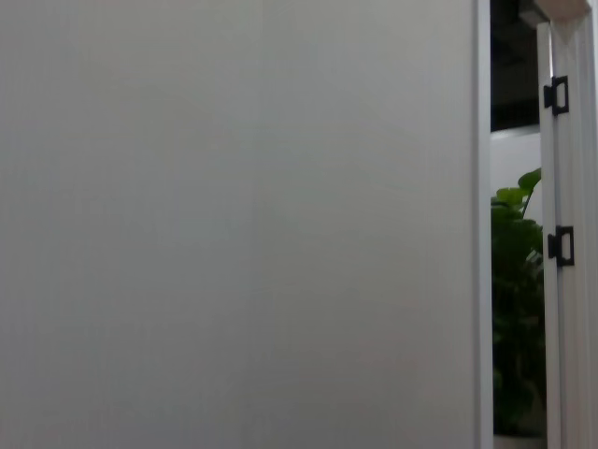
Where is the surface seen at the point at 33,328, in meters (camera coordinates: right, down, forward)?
(-0.201, 0.076, 0.422)

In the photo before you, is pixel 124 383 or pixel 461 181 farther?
pixel 461 181

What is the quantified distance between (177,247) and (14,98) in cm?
17.4

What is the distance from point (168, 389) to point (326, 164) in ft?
0.945

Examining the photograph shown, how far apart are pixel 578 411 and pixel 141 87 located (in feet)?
2.414

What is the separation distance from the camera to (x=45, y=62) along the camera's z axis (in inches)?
16.85

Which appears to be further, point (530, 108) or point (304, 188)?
point (530, 108)

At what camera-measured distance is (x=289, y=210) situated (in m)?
0.596

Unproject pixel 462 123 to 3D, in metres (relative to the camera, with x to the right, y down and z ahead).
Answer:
(0.207, -0.135, 0.746)

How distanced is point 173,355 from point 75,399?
0.088m

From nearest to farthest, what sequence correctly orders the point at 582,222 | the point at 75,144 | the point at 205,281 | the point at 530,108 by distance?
the point at 75,144 → the point at 205,281 → the point at 582,222 → the point at 530,108

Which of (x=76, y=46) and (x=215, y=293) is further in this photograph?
(x=215, y=293)

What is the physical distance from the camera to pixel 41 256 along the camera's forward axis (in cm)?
42.8

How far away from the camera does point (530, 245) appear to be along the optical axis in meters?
1.686

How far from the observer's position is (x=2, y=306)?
0.410 meters

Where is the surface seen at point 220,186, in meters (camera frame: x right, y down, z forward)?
(-0.081, -0.037, 0.538)

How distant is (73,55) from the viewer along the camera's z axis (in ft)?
1.453

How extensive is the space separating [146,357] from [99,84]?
228 mm

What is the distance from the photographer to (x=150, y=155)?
19.24 inches

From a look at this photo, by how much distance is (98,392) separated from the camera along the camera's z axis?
1.485 feet

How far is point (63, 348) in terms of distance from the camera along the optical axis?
43.5 centimetres

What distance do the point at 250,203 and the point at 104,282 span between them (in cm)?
16.7

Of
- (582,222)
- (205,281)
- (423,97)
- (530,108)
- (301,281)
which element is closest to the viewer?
(205,281)
